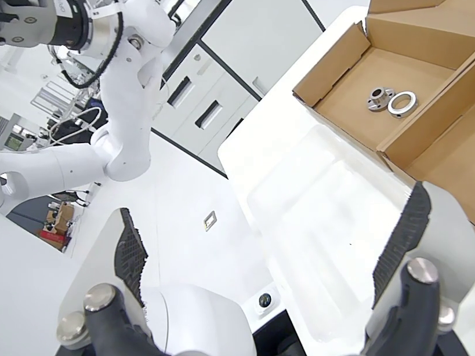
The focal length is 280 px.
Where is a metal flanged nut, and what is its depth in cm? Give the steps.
Pixel: (392, 110)
Opposite edges: (389, 112), (415, 95)
Apparent size = sqrt((415 - 389)^2 + (112 - 95)^2) = 31 px
Physical size: about 5.7 cm
Distance = focal length * physical size / apparent size = 280 * 5.7 / 31 = 51.5 cm
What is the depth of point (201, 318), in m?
0.482
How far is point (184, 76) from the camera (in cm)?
97.2
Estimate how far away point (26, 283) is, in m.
0.335
